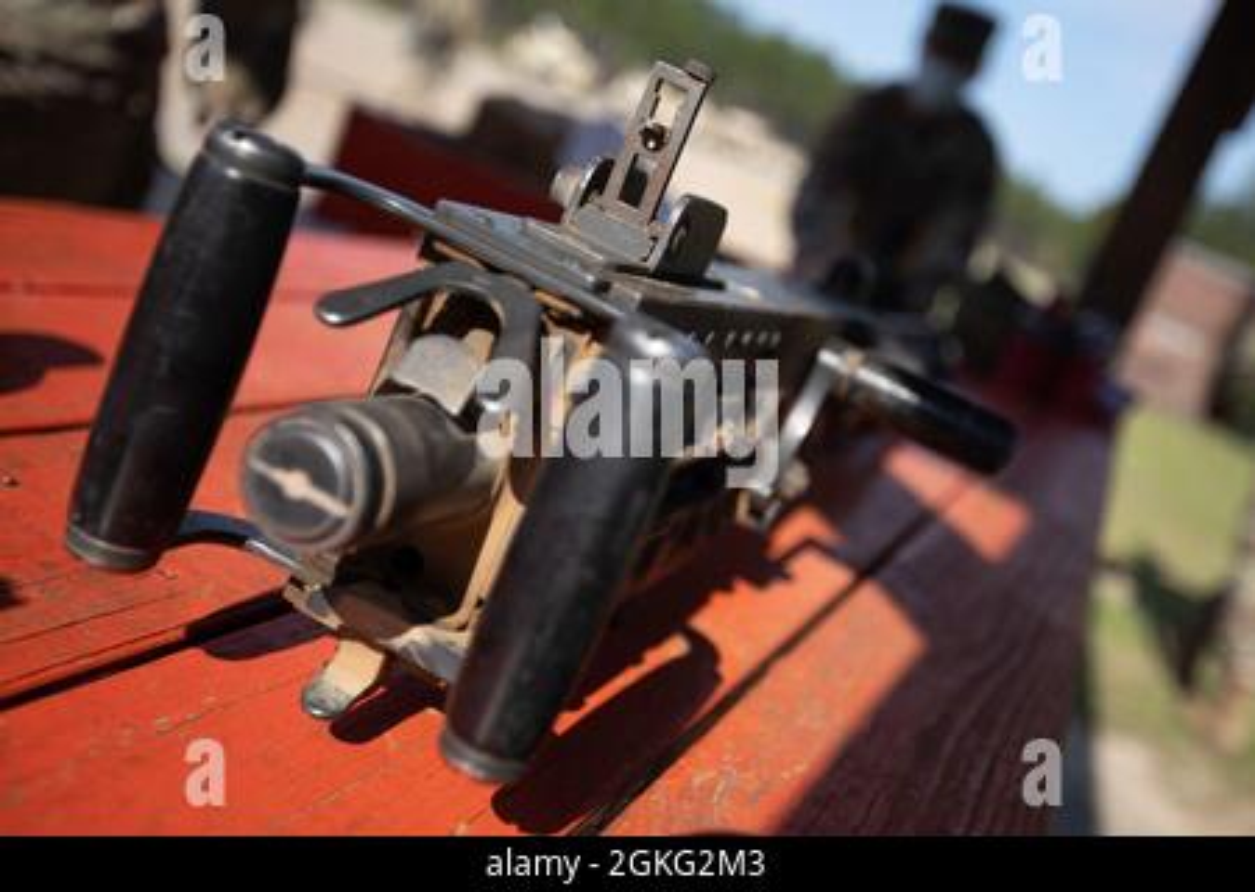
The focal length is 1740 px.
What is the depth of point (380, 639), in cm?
57.6
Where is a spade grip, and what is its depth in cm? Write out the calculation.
Position in the image: (185, 349)
Edges: (101, 567), (263, 137)
Span in the image = √((263 − 101)² + (567 − 137)²) = 460 px
True span ≈ 14.1 cm
Distance = focal length × true span ÷ span in the image = 1740 × 14.1 ÷ 460 = 53.3 cm
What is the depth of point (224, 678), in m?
0.604
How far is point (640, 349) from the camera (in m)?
0.501
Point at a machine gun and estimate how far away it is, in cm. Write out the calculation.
Position in the image: (469, 450)
Edges: (85, 458), (997, 416)
Span in the image = √((997 − 85)² + (458 − 416)²) = 913 px
True span ≈ 28.6 cm
Distance = focal length × true span ÷ span in the image = 1740 × 28.6 ÷ 913 = 54.5 cm
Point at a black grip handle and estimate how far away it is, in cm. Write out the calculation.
Position in the image: (559, 581)
Edges: (475, 776), (665, 335)
Span in the image = √((665 − 475)² + (776 − 335)²) = 480 px
True span ≈ 13.8 cm
Distance = focal length × true span ÷ span in the image = 1740 × 13.8 ÷ 480 = 50.0 cm
